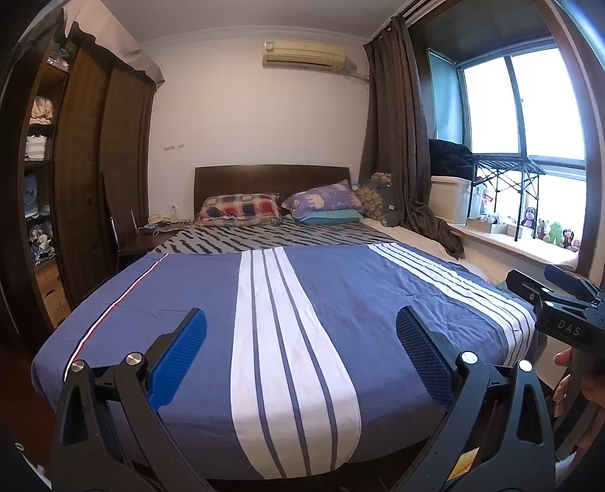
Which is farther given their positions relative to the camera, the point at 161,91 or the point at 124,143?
the point at 161,91

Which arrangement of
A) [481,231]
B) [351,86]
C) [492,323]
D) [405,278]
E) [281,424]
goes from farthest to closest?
[351,86]
[481,231]
[405,278]
[492,323]
[281,424]

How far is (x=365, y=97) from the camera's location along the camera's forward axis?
205.3cm

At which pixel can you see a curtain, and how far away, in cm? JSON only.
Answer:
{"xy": [396, 133], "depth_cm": 159.8}

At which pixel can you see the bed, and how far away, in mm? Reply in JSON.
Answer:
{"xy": [303, 303], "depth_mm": 623}

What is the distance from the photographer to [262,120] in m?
1.984

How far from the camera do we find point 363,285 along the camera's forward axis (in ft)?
2.393

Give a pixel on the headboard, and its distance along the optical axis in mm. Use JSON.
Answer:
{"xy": [272, 178], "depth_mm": 2074}

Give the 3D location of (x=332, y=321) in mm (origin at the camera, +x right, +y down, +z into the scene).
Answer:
(69, 185, 530)

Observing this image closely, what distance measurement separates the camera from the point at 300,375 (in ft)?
1.176

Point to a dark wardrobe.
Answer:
(94, 170)

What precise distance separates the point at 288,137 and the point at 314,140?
26.1cm

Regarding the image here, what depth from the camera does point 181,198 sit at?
2010mm

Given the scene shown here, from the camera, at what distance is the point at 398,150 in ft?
5.308

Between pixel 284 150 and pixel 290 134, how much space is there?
16.8 centimetres

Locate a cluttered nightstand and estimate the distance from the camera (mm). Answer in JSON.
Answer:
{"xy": [151, 235], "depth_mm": 1633}

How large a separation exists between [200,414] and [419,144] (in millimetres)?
1834

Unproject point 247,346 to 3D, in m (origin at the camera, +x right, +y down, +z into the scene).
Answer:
(-0.114, 0.209, 0.436)

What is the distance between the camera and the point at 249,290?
70.0 centimetres

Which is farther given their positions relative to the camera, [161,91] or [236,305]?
[161,91]

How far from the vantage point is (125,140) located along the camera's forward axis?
1.415 m

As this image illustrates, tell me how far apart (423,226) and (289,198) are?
1136mm
